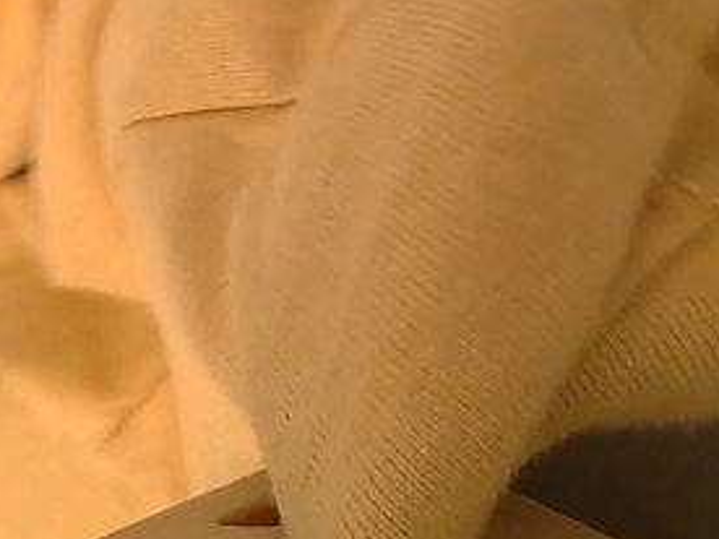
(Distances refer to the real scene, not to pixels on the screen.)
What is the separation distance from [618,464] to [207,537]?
0.11 metres

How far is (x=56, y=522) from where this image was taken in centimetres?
26.2

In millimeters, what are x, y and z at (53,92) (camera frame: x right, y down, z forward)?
(-53, -30, 173)

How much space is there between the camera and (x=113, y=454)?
226 millimetres

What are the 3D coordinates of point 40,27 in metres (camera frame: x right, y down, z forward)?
(-0.065, -0.049, 0.203)

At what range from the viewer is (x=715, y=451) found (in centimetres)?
17.4

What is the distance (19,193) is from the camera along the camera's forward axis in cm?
22.7

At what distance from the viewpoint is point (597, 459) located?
17.8 centimetres

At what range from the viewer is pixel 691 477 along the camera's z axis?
17.5 centimetres

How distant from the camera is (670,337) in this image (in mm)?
87

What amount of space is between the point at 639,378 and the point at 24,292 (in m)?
0.17

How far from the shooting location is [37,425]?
0.830 feet

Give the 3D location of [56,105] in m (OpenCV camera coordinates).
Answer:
(-0.052, -0.028, 0.173)

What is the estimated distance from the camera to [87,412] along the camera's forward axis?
8.68 inches
